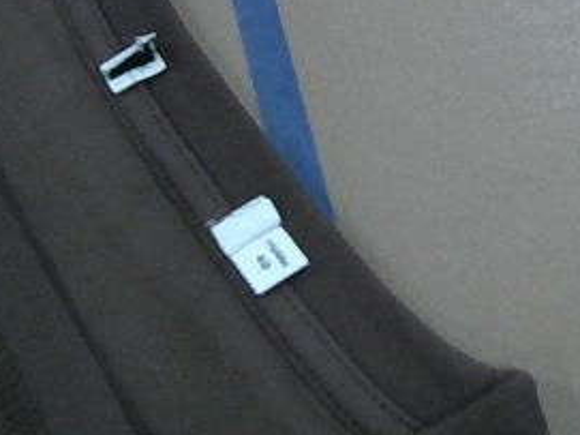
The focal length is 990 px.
Prompt: What's the distance from my viewpoint to the surface at <63, 337>? [m] Digits only.
Response: 0.21

Prompt: Does the gap between the lens and the surface at <324, 249> exceed 0.088 metres?
Response: Yep.

Prompt: Let me know the depth of the surface at <174, 433>. [m] Digits only.
Response: 0.20

Prompt: What's the depth to the surface at <31, 170>? [m] Digits only.
Response: 0.23

Prompt: Estimate depth: the surface at <219, 211>. [m] Digits only.
Response: 0.22

